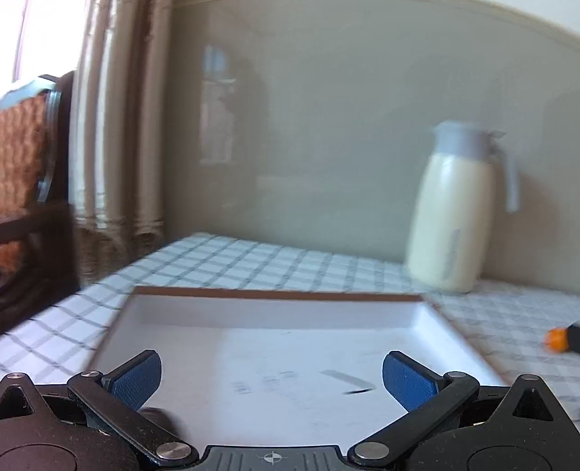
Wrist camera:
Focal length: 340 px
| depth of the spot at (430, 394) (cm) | 9.5 |
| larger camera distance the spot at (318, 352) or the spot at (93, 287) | spot at (93, 287) |
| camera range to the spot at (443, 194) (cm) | 48.8 |
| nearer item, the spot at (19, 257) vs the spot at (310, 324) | spot at (310, 324) |
